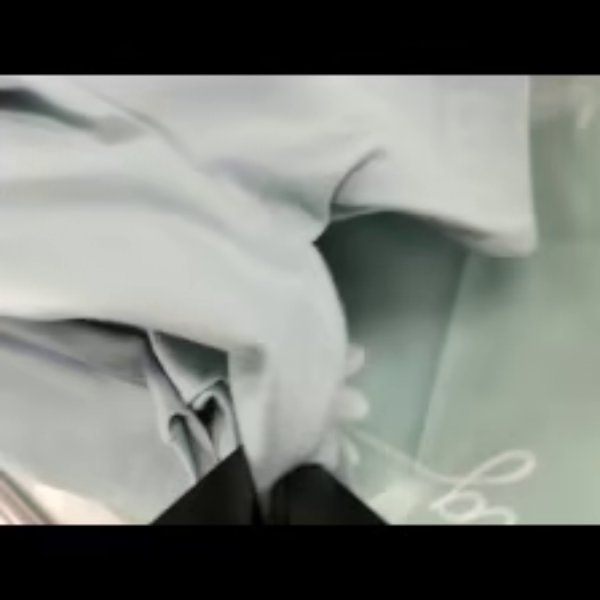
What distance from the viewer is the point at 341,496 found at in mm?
146

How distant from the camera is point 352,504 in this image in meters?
0.141
